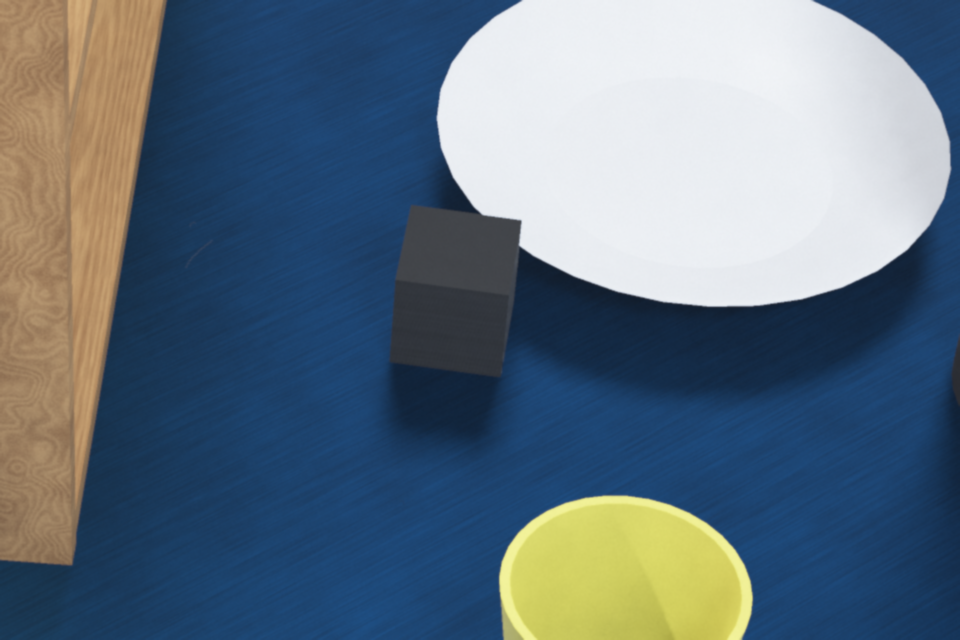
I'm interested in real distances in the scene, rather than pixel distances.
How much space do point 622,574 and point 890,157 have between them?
302 millimetres

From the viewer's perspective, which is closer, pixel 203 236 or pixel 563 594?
pixel 563 594

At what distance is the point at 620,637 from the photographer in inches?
43.54

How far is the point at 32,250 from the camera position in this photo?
1.070 m

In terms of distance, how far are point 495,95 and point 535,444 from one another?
0.175 metres

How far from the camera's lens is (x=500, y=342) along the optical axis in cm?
123.7

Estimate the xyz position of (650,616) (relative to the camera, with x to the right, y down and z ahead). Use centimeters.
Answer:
(5.4, 9.4, 109.7)

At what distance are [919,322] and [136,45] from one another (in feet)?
1.062

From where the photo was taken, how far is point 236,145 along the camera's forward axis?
1331 mm

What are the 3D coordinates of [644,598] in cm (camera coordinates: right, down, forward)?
(5.2, 8.8, 109.4)

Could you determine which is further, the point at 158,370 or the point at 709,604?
the point at 158,370

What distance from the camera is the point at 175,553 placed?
3.857ft

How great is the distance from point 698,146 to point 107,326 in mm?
252

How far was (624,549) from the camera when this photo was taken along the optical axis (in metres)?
1.085

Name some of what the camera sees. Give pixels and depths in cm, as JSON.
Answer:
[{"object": "block", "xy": [455, 290], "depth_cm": 122.2}]

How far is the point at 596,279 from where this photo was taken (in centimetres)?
125.4

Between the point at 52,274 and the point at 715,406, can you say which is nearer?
the point at 52,274

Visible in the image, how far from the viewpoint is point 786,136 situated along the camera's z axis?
135.2 centimetres
